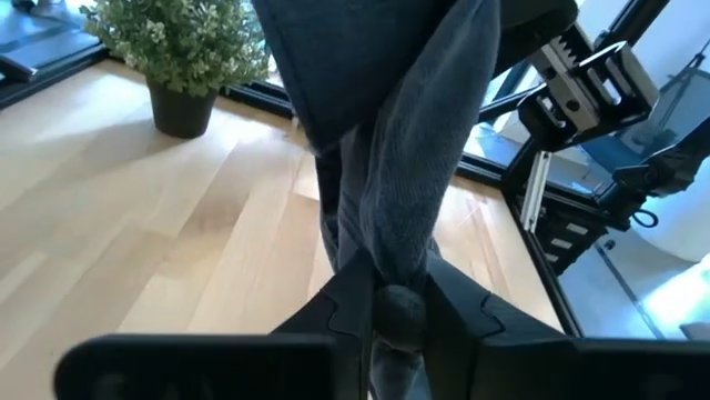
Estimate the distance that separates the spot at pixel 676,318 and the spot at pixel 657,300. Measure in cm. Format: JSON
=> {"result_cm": 13}
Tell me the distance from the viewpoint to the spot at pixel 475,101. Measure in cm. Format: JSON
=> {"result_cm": 9}
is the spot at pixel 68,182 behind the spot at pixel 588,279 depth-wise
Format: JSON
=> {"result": false}
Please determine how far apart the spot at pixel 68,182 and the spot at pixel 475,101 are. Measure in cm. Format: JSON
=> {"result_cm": 44}
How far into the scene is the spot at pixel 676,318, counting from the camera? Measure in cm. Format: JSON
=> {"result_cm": 226}
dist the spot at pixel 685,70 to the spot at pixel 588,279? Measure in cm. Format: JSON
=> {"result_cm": 173}
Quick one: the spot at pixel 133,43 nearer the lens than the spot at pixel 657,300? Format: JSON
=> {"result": true}
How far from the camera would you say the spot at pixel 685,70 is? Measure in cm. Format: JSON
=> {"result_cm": 258}
